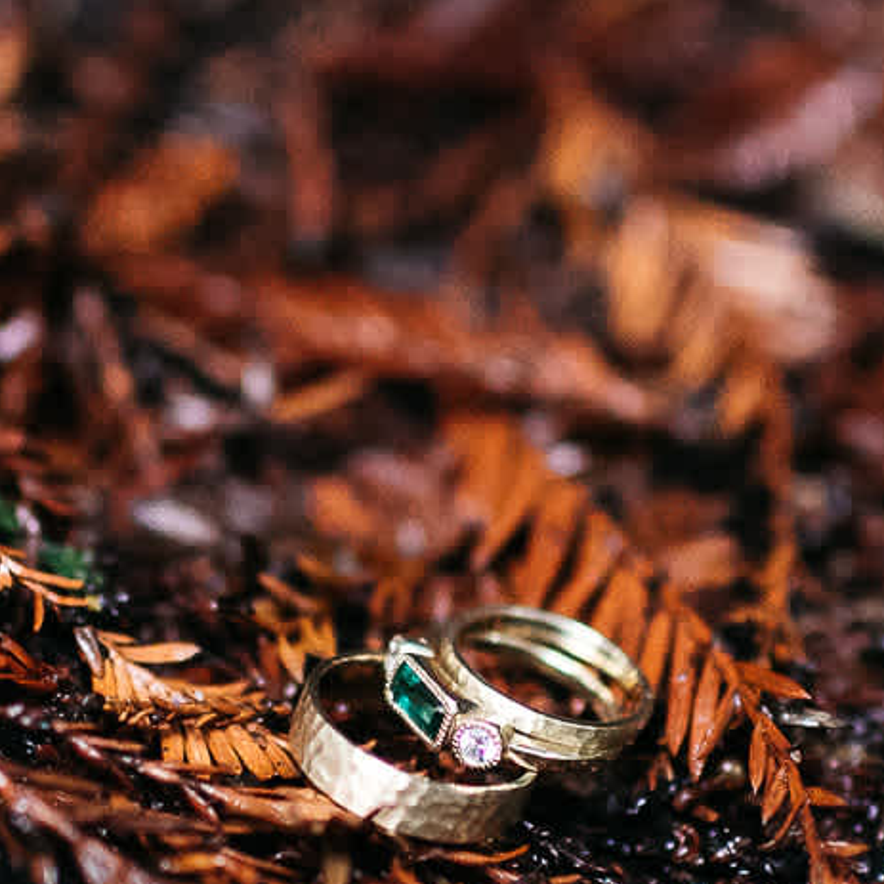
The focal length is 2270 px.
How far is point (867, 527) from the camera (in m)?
0.235
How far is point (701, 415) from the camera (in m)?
0.249
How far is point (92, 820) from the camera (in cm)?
17.4
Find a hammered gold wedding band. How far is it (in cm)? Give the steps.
Position in the image: (394, 779)
Edge pixels: (298, 697), (505, 842)
Apparent size = √((505 − 298)² + (842 − 697)²) = 253 px
Real size ≈ 2.0 cm
Distance = focal length × real size ÷ apparent size = 2270 × 2.0 ÷ 253 = 17.9 cm
